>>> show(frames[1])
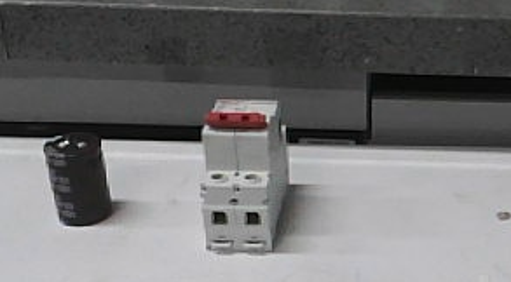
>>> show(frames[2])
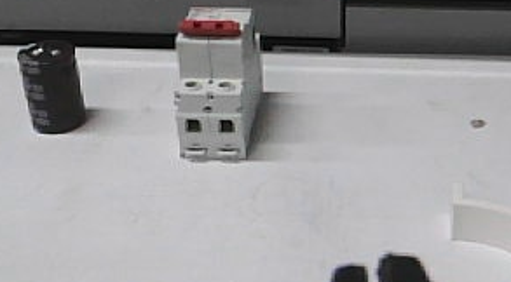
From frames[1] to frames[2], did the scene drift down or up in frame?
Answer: Up
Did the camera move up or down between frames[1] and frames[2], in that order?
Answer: Down
